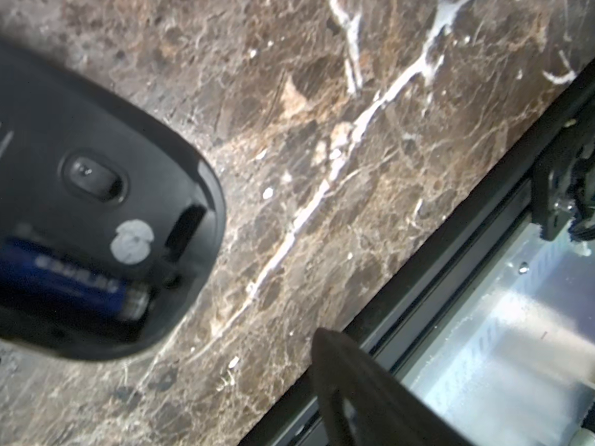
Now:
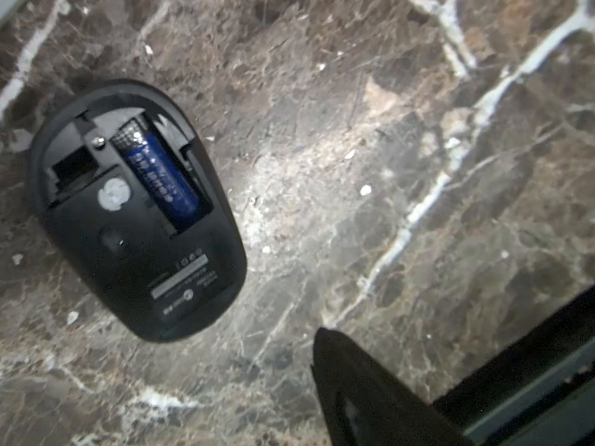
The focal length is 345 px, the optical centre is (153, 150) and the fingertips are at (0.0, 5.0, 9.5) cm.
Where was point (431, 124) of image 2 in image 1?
[324, 134]
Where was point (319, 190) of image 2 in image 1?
[229, 190]
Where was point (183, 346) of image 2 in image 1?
[53, 386]
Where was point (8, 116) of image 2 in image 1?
out of view
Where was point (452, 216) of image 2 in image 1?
[324, 222]
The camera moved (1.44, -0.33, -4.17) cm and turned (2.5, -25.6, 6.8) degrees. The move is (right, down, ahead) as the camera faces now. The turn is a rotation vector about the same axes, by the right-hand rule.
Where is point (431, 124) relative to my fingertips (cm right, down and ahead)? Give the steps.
Same point in image 1: (324, 134)
Lens distortion: small
With the camera's turn undone = (324, 134) rotated by (-2.5, 25.6, -6.8) degrees = (588, 104)
Disparity in x = 588 - 431 = 157 px
Pixels from centre = 588 - 153 = 435 px
Depth = (focal length × move right - pixels from centre × move ahead) / disparity = (345 × 1.44 - 435 × (-4.17)) / 157 = (496.8 - (-1813.95)) / 157 = 2310.75 / 157 = 14.7 cm
Right of the camera = (x - centre x) × depth / focal length = (431 - 153) × 14.7 / 345 = 11.8 cm
Down from the camera = (y - centre y) × depth / focal length = (124 - 150) × 14.7 / 345 = -1.1 cm
From the fingertips = (right, down, depth) - fingertips = (11.8, -1.1, 14.7) - (0.0, 5.0, 9.5) = (11.8, -6.1, 5.2) cm
Between the fingers? no
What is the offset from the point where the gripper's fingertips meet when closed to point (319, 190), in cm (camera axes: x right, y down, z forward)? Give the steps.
Same point in image 1: (229, 190)
Lens distortion: small
With the camera's turn undone = (229, 190) rotated by (-2.5, 25.6, -6.8) degrees = (431, 195)
Disparity in x = 431 - 319 = 112 px
Pixels from centre = 431 - 153 = 278 px
Depth = (focal length × move right - pixels from centre × move ahead) / disparity = (345 × 1.44 - 278 × (-4.17)) / 112 = (496.8 - (-1159.26)) / 112 = 1656.06 / 112 = 14.8 cm
Right of the camera = (x - centre x) × depth / focal length = (319 - 153) × 14.8 / 345 = 7.1 cm
Down from the camera = (y - centre y) × depth / focal length = (190 - 150) × 14.8 / 345 = 1.7 cm
From the fingertips = (right, down, depth) - fingertips = (7.1, 1.7, 14.8) - (0.0, 5.0, 9.5) = (7.1, -3.3, 5.3) cm
Between the fingers? no
